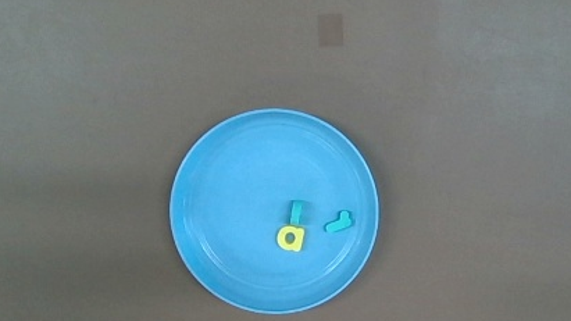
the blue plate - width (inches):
7.8
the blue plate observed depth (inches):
20.7
